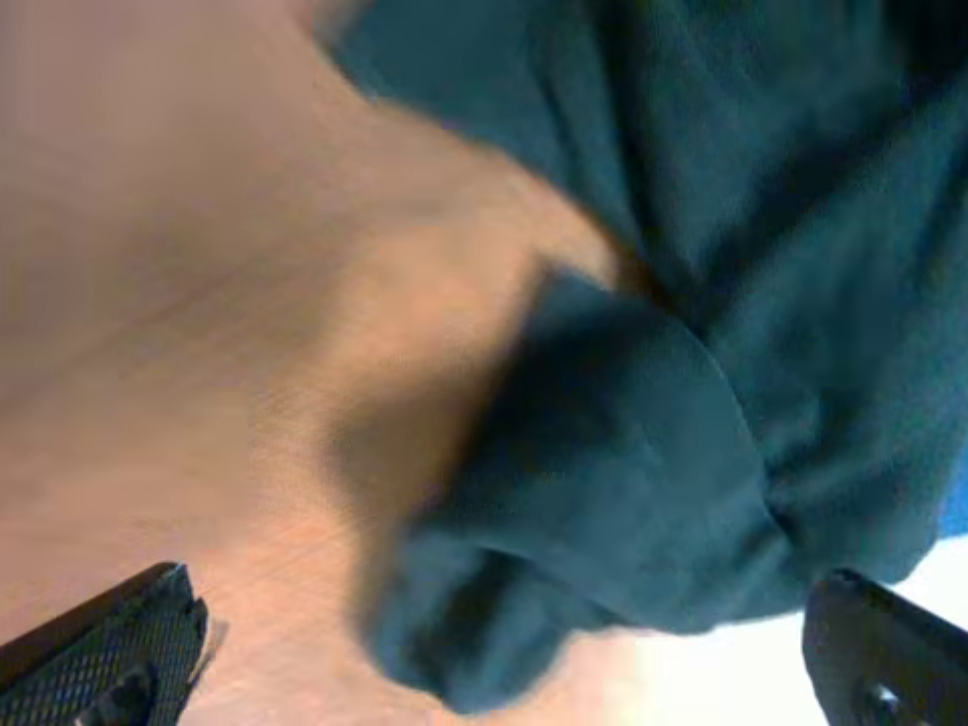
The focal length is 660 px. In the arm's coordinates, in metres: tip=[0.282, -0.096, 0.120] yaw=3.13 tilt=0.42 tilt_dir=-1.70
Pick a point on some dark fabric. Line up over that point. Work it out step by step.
Dark fabric: at (821, 150)
Where the gripper would land: (482, 465)
Error right in the picture ≈ 0.106 m
Error up in the picture ≈ 0.101 m
Picture right, in the arm's axes = (cos(yaw), sin(yaw)) = (cos(3.13), sin(3.13)) = (-1.000, 0.012)
Picture up, in the arm's axes = (-sin(yaw), cos(yaw)) = (-0.012, -1.000)
Move = error right × picture right + error up × picture up = 0.106 × (-1.000, 0.012) + 0.101 × (-0.012, -1.000) = (-0.107, -0.100) m
Goal = tip + move = (0.282, -0.096) + (-0.107, -0.100) = (0.175, -0.196) m
Distance to move = √((-0.107)² + (-0.100)²) = 0.146 m
Lined up before the move (within 0.02 m)? 0.146 ≥ 0.02, so no
